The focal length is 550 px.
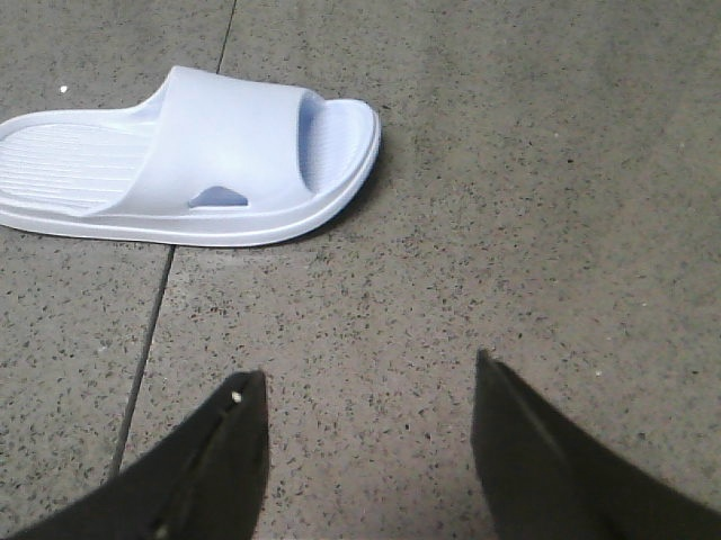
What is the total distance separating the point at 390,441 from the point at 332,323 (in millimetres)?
66

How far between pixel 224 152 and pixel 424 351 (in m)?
0.148

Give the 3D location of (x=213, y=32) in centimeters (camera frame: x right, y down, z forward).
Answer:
(-11.5, -18.0, 44.6)

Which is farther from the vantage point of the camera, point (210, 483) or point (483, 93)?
point (483, 93)

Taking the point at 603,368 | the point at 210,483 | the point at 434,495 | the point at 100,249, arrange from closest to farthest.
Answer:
the point at 210,483
the point at 434,495
the point at 603,368
the point at 100,249

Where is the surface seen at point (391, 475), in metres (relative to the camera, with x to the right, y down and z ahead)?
(0.015, 0.094, 0.240)

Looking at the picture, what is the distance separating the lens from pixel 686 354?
269 mm

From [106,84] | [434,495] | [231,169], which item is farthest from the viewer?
[106,84]

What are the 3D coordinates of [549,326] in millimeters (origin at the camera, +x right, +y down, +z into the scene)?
(97, 35, 280)

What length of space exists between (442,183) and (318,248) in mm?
88

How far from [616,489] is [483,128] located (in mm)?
325

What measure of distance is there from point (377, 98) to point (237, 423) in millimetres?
332

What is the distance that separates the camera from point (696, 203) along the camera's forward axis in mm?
325

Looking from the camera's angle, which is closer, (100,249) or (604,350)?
(604,350)

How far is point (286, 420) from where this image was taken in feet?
0.838

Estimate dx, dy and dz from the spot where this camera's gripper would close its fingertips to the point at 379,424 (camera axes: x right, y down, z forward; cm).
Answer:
(0.7, 4.5, 13.7)

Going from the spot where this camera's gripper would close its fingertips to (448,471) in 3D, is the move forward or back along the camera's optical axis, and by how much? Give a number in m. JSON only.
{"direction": "forward", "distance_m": 0.124}

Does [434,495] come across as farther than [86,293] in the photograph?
No

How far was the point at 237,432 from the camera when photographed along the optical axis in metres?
0.093

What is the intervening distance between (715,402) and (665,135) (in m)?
0.182

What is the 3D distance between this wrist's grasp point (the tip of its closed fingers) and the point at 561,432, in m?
0.043

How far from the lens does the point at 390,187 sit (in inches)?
13.44

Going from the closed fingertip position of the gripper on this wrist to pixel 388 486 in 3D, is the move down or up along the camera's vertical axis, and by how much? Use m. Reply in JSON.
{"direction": "down", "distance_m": 0.066}

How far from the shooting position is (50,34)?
45.1 cm

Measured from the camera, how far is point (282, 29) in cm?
44.6

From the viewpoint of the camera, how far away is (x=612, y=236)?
0.312 m

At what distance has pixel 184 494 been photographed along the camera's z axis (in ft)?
0.234
